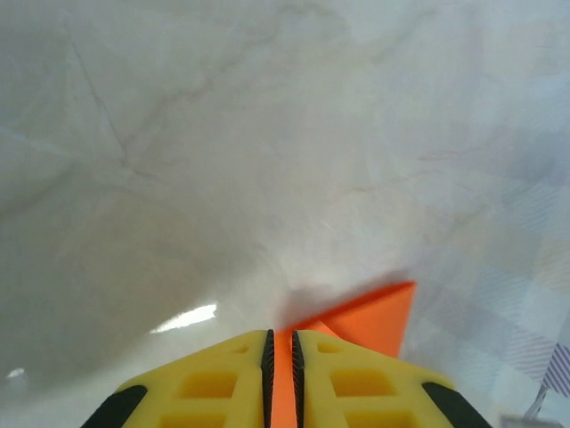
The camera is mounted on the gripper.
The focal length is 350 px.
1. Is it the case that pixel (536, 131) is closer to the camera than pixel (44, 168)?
No.
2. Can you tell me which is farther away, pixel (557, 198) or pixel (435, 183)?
pixel (557, 198)
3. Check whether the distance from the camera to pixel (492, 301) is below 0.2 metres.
No.
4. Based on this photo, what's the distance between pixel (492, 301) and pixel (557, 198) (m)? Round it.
0.12
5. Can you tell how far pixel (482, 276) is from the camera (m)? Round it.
0.24
